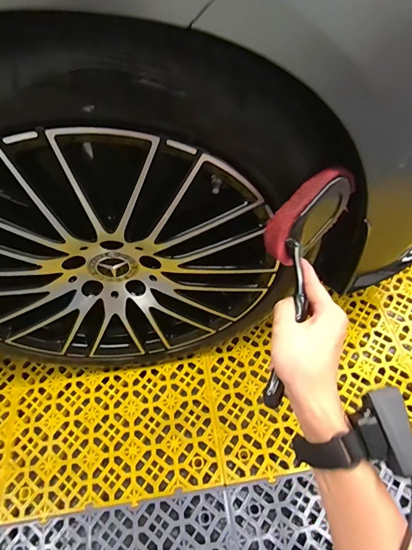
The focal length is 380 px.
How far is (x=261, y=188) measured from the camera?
443 millimetres

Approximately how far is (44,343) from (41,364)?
17.0cm

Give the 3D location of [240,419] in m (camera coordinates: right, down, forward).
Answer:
(0.066, 0.277, 0.718)

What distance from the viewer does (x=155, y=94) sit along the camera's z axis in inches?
13.15

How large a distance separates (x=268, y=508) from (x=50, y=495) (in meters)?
0.39

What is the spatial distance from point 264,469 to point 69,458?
1.181 feet

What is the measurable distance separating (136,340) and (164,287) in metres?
0.17

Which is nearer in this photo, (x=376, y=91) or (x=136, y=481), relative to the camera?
(x=376, y=91)

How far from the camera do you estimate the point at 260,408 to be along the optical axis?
0.72 metres

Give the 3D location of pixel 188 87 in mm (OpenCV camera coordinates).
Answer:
(-16, -167, 333)

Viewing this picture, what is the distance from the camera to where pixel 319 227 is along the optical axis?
1.524 ft

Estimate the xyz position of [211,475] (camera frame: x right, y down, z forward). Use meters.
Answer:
(0.010, 0.357, 0.669)

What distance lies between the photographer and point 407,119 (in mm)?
606

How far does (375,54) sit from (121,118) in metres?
0.46

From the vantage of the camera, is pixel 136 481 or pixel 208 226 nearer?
pixel 208 226

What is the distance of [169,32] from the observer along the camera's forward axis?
304 mm

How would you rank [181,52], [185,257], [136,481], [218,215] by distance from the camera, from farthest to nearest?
[136,481] → [185,257] → [218,215] → [181,52]

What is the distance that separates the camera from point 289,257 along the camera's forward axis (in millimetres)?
438

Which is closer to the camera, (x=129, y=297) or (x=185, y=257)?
(x=185, y=257)

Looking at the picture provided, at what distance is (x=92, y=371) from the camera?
792 millimetres

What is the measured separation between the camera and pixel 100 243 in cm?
50.4

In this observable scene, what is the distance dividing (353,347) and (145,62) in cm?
67.9

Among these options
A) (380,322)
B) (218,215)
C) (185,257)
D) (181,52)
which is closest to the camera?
(181,52)
